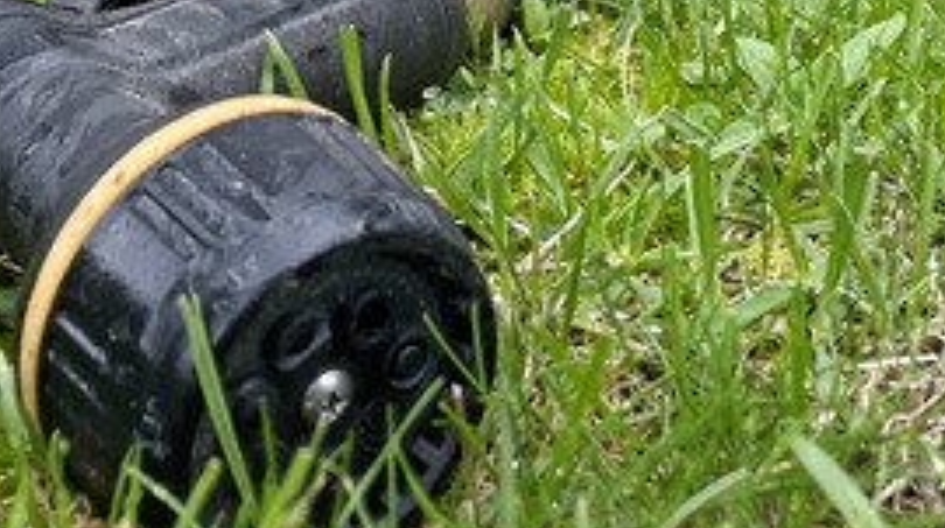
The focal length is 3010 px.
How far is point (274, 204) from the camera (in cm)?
38.9
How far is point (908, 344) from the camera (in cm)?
45.3
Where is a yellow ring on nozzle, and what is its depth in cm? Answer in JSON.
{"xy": [110, 201], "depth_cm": 40.0}
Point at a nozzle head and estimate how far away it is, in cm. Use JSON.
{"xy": [271, 326], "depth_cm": 38.7}
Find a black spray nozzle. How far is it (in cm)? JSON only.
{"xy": [218, 204], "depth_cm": 39.2}
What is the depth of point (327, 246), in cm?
38.4
